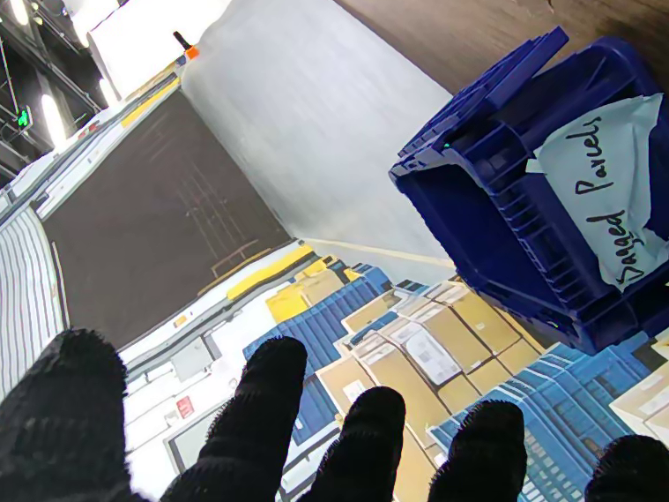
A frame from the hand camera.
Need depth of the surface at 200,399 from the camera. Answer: 628 mm
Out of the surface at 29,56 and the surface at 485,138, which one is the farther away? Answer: the surface at 29,56
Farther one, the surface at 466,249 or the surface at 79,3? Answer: the surface at 79,3
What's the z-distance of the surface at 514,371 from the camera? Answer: 542 mm
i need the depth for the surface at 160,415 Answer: 632 mm
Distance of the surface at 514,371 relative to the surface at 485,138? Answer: 308 mm
